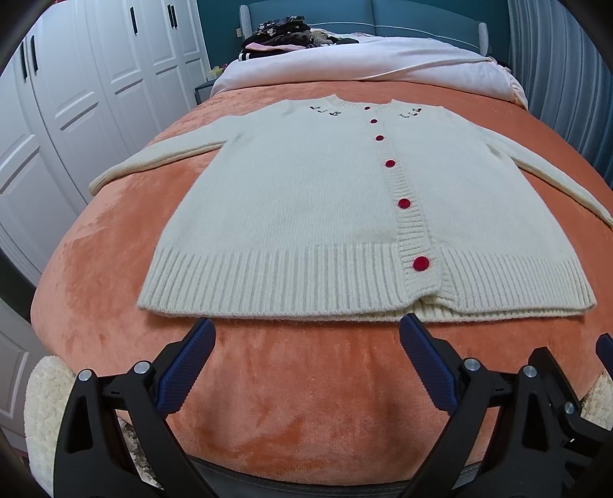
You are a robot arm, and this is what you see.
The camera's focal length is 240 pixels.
Distance of pixel x=466, y=287 relative to pixel x=361, y=415 in cm? Round it. 12
Tell me how much more distant pixel x=190, y=72 is than pixel x=371, y=143. [cm] Round it. 96
Estimate depth: pixel x=190, y=372. [cm] Round it. 8
At what distance from the camera does pixel x=466, y=287 appear in cm? Round it. 15
Where along the depth axis is pixel x=301, y=436, counting from the camera in cm? Round it. 11
How far off is pixel x=358, y=367 from whoever took this picture in cm? Round it. 14
